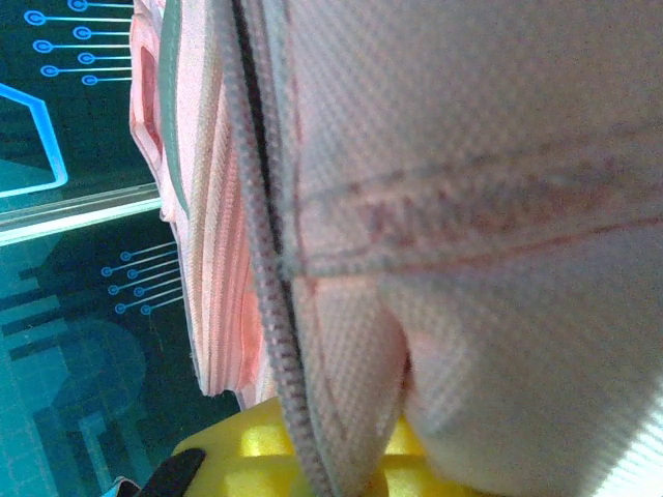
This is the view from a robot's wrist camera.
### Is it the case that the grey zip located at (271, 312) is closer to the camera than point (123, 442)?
Yes.

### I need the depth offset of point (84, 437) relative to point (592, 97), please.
~602 mm.

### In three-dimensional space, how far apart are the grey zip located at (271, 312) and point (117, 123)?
~641 mm.

